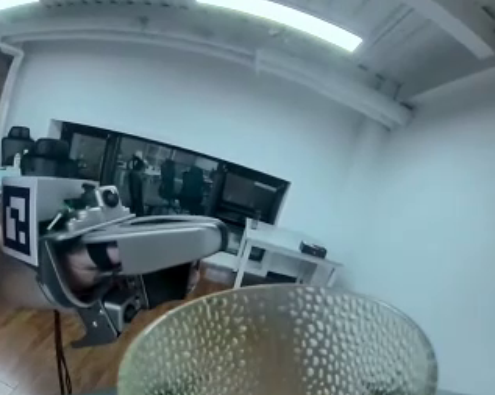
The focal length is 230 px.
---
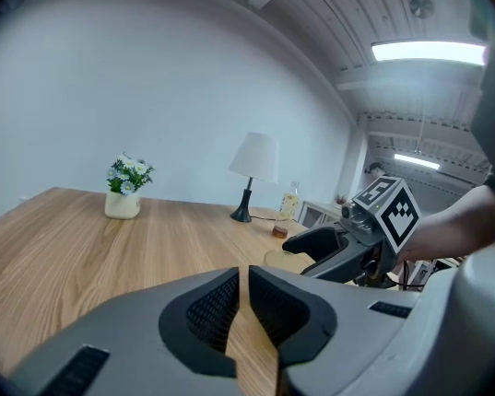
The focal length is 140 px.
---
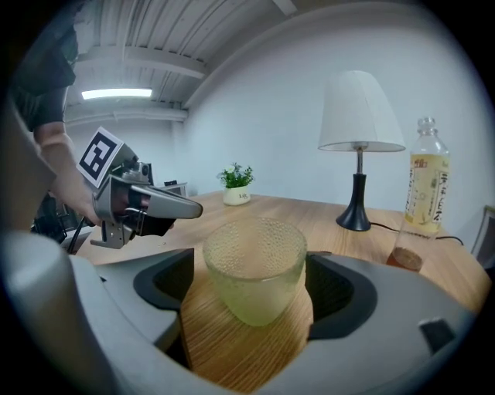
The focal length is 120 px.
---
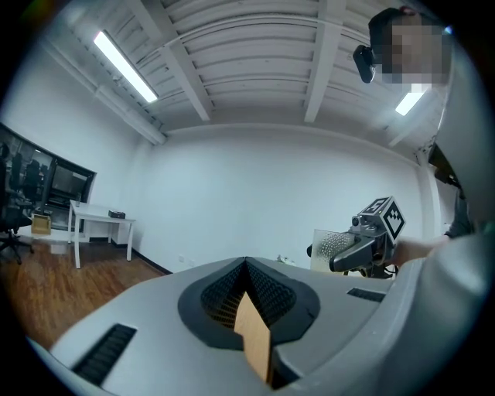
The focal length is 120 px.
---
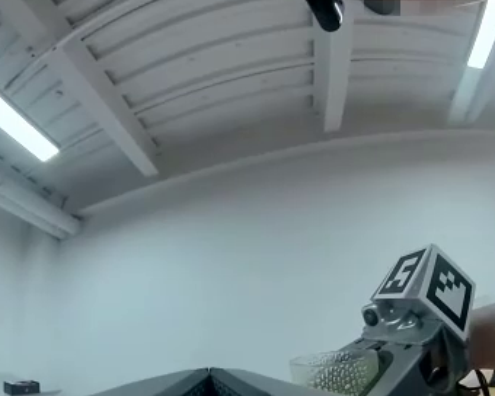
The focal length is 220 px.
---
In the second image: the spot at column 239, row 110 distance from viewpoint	1.19 metres.
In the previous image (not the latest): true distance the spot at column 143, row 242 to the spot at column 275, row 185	2.53 metres.
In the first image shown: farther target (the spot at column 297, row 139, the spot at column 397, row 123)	The spot at column 297, row 139.
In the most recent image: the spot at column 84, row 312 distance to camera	1.55 metres.
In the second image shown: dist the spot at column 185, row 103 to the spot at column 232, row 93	0.44 metres.
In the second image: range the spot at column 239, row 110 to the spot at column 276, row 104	0.47 metres.
